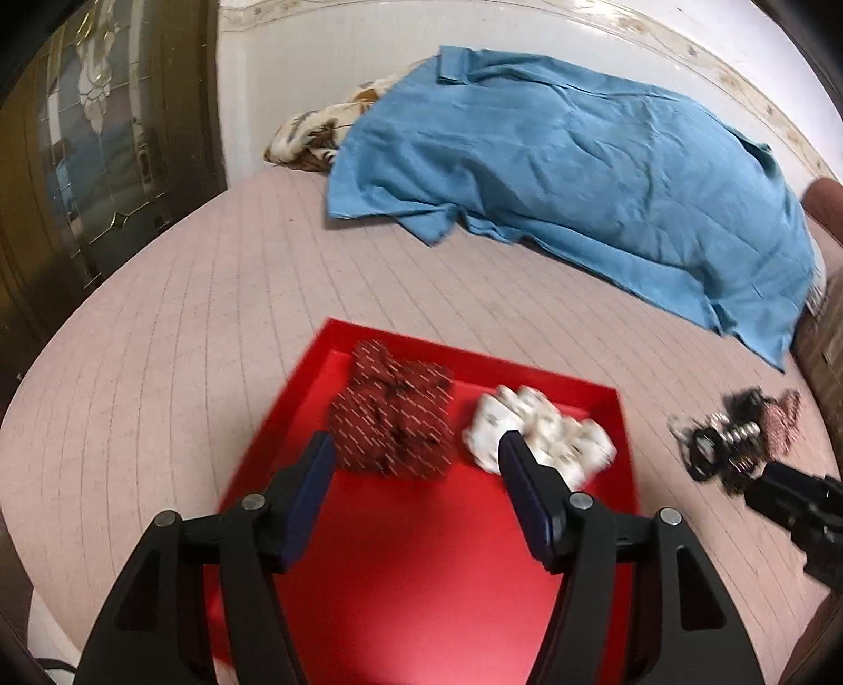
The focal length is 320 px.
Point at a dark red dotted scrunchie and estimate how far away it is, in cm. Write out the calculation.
Location: (395, 416)
Edge pixels: (331, 400), (449, 418)
Apparent span = √((449 − 331)² + (418 − 400)²) = 119 px
Actual span ≈ 7.3 cm
Distance from the camera = focal length × actual span ÷ apparent span = 320 × 7.3 ÷ 119 = 19.6 cm
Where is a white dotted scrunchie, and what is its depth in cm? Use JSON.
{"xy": [538, 432], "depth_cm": 19.3}
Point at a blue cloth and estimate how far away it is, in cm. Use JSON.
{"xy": [569, 174], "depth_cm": 37.6}
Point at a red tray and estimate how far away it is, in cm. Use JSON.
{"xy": [422, 579], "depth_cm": 14.5}
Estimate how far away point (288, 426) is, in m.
0.197
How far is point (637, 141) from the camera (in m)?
0.339
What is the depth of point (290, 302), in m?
0.299
